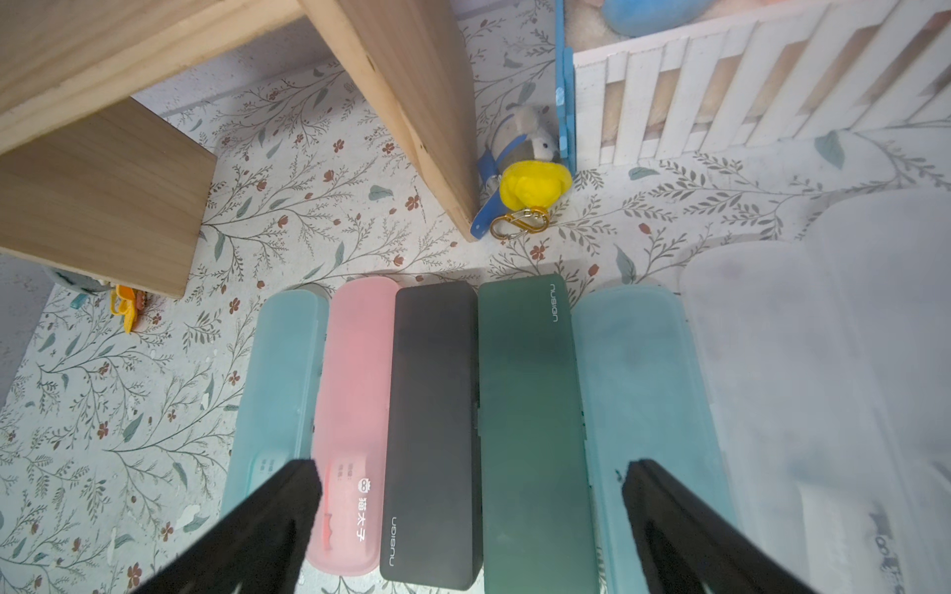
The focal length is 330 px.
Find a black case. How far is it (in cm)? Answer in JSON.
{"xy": [431, 547], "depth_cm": 22.1}
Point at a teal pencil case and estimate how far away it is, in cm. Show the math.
Pixel: (279, 401)
Edges: (241, 397), (314, 410)
Span in the image = √((314 - 241)² + (410 - 397)²) = 74 px
True span ≈ 7.3 cm
Distance = focal length · true span / span in the image = 330 · 7.3 / 74 = 32.6 cm
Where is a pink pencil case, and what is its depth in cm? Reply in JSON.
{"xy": [351, 417], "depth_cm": 28.7}
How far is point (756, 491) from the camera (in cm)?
20.0
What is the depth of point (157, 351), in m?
0.40
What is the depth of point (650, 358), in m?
0.24
